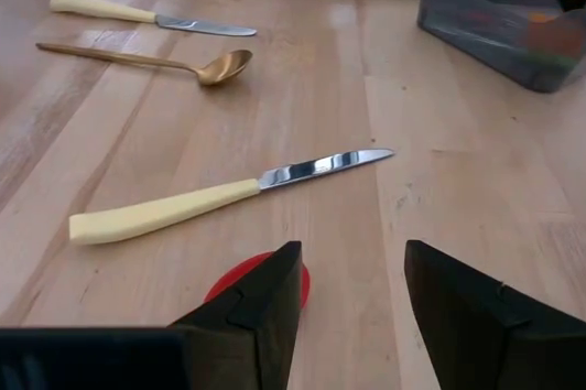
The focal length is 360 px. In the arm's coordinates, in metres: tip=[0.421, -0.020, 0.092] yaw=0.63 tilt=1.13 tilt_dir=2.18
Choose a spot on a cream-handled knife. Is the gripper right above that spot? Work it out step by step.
Cream-handled knife: pixel (173, 212)
Going straight down, the gripper lands at: (330, 359)
Gap right in the image: about -0.094 m
Gap up in the image: about 0.076 m
Image right, in the arm's axes = (cos(yaw), sin(yaw)) = (cos(0.63), sin(0.63)) = (0.808, 0.589)
Image up, in the arm's axes = (-sin(yaw), cos(yaw)) = (-0.589, 0.808)
Move = gap right * image right + gap up * image up = -0.094 * (0.808, 0.589) + 0.076 * (-0.589, 0.808) = (-0.121, 0.006) m
Goal = tip + move = (0.421, -0.020) + (-0.121, 0.006) = (0.300, -0.014) m
Length of the move = sqrt((-0.121)^2 + 0.006^2) = 0.121 m
Lined up (within 0.02 m)? 0.121 >= 0.02, so no
